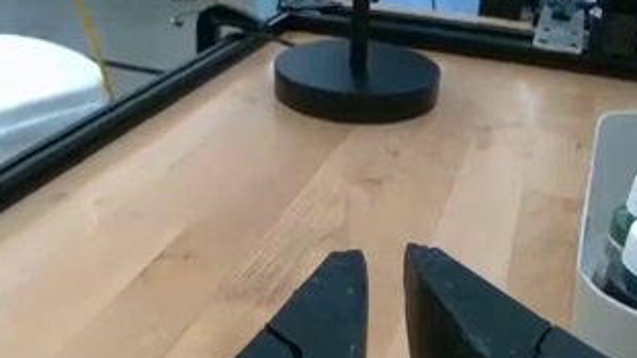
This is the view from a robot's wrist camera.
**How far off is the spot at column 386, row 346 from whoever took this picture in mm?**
332

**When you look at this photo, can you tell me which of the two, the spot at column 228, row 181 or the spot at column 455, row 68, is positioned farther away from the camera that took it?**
spot at column 455, row 68

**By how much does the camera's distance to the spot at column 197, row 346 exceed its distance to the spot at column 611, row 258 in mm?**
56

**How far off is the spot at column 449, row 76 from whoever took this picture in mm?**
674

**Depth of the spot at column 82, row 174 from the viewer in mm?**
469

